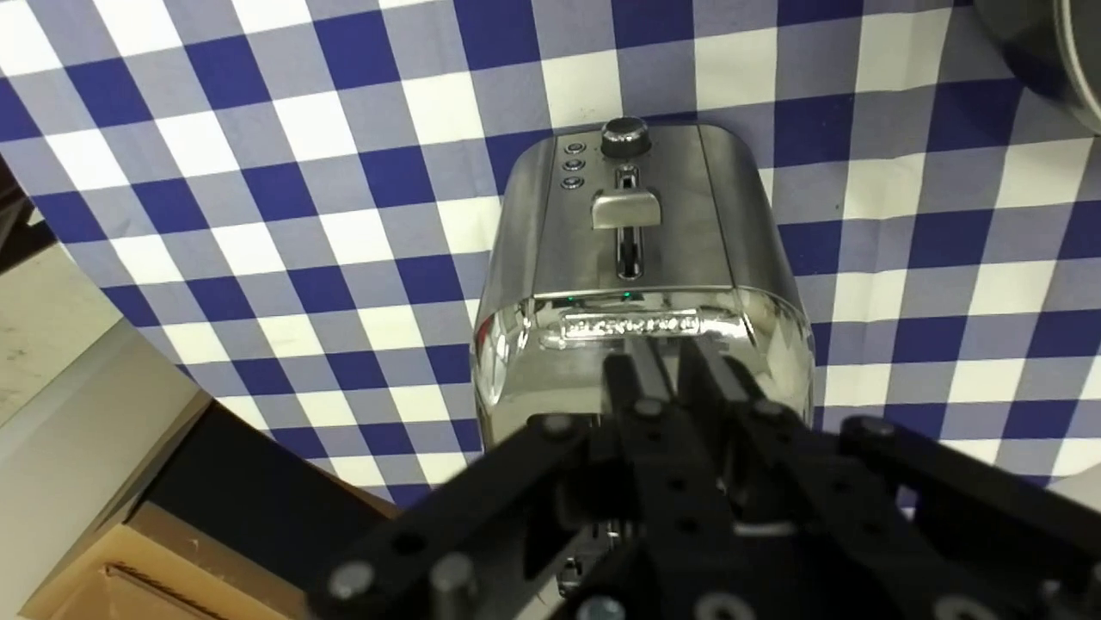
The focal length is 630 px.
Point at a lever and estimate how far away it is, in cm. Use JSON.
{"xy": [625, 210], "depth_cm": 25.3}
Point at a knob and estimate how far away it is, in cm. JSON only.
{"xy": [625, 142], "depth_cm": 32.3}
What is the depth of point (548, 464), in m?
0.11
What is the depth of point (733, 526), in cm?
8.9
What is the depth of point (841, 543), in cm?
8.6
